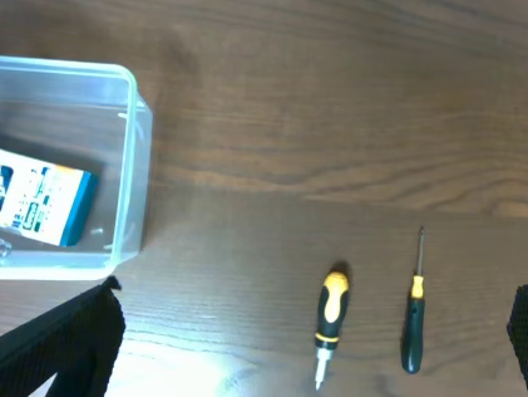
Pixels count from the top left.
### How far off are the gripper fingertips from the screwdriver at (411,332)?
14.8 inches

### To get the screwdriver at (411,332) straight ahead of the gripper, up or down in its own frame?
down

